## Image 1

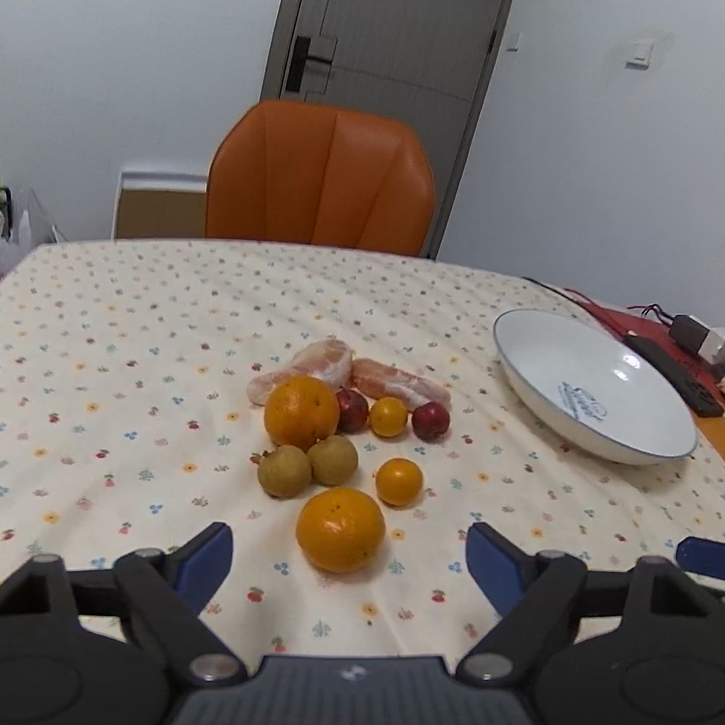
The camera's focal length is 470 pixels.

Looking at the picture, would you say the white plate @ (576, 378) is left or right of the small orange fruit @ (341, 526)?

right

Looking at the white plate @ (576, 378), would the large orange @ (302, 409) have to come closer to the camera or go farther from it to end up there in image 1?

farther

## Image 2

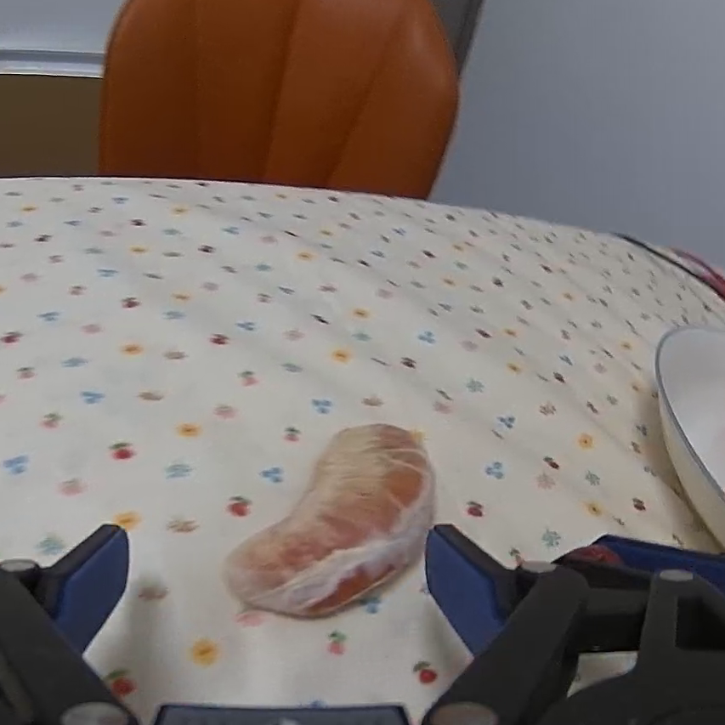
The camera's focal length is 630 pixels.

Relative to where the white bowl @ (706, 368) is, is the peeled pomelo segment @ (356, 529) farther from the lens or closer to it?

closer

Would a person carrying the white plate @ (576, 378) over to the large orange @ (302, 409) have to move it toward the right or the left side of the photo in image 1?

left

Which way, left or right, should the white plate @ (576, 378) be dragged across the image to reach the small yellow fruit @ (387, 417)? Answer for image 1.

left

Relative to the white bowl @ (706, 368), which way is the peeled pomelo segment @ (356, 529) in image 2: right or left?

left

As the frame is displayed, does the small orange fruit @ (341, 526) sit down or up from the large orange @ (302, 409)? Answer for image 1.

down

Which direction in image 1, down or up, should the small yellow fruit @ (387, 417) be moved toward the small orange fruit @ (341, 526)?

down

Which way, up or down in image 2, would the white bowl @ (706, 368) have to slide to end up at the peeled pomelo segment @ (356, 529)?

down

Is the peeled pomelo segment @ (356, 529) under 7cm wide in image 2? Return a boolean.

true

